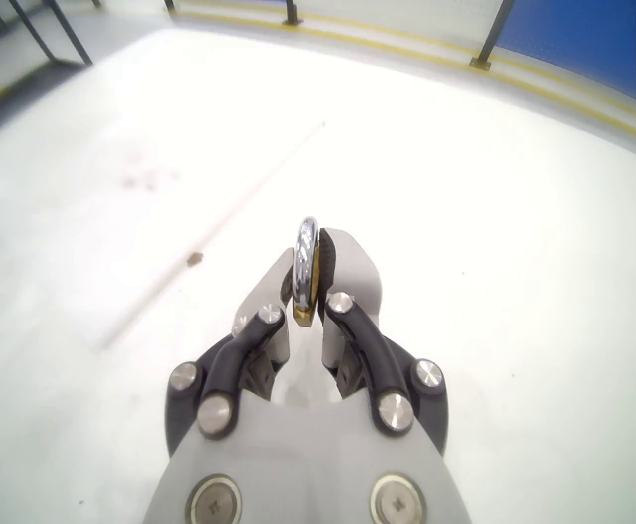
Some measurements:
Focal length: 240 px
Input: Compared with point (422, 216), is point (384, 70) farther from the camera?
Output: Yes
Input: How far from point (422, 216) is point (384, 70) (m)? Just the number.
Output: 0.24
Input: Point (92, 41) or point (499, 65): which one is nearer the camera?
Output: point (499, 65)
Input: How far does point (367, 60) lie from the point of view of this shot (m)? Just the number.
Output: 1.50
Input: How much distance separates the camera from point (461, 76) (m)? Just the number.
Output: 1.38
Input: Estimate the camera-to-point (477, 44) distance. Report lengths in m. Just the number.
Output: 1.42
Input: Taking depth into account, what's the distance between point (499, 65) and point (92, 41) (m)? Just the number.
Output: 3.38
